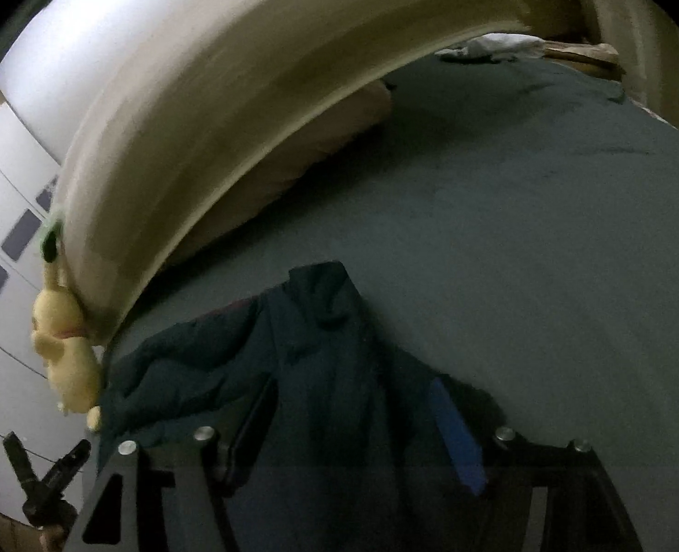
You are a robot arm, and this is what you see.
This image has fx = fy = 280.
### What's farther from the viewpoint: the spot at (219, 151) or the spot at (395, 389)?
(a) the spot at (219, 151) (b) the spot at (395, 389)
a

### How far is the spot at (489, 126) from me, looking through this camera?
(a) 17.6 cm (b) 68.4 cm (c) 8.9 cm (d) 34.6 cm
d

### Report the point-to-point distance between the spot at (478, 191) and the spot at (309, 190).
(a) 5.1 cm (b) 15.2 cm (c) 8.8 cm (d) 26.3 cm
d

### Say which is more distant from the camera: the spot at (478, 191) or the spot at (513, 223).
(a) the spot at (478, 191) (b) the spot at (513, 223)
a

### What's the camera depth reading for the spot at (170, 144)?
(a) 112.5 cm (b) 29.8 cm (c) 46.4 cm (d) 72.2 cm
b

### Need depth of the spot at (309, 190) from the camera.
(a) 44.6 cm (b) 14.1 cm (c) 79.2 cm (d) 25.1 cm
a

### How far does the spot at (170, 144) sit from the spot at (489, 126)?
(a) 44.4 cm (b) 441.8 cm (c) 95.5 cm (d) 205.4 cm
a

